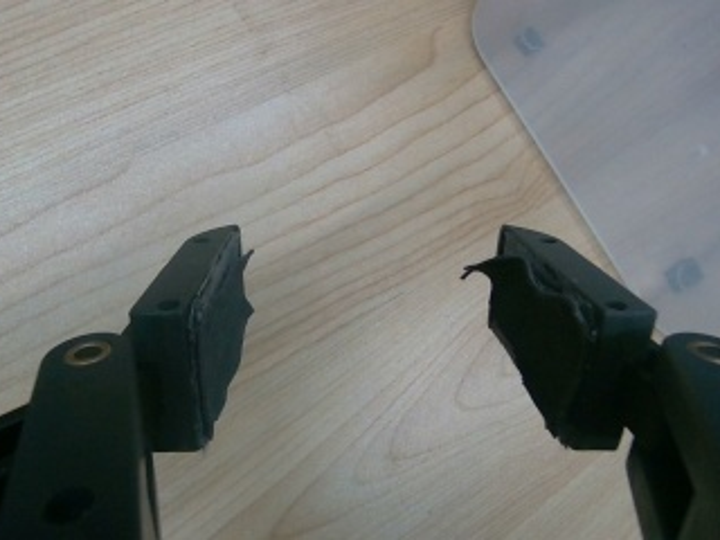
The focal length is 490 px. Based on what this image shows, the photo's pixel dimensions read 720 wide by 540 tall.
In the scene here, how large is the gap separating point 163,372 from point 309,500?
0.324 feet

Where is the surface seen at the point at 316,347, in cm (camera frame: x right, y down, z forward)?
(-1.5, 2.6, 16.5)

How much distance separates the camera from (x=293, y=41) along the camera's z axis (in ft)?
0.606

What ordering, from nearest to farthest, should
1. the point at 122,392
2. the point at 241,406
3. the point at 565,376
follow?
the point at 122,392 → the point at 565,376 → the point at 241,406

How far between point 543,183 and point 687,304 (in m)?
0.079

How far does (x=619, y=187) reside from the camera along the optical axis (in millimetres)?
210

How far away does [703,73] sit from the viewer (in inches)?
9.29

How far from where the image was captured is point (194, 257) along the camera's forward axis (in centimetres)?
9.2

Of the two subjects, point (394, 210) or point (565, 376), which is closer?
point (565, 376)

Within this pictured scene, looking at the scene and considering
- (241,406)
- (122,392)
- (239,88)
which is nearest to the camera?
(122,392)

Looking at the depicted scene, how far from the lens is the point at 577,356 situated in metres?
0.081

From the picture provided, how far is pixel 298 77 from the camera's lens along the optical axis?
0.599 ft

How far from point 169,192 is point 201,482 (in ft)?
0.311

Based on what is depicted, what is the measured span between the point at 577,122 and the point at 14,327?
0.224 metres

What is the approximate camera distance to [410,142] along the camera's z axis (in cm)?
18.9

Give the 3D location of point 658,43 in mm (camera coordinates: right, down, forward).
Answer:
(138, -105, 232)

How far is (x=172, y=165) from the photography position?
0.164 metres

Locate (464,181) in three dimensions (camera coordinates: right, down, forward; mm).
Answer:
(40, -35, 192)

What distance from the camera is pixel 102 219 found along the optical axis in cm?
15.4

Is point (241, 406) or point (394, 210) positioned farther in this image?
point (394, 210)

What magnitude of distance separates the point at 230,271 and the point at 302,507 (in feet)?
0.315

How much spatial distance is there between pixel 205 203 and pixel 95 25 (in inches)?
2.98

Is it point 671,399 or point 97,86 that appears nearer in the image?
point 671,399
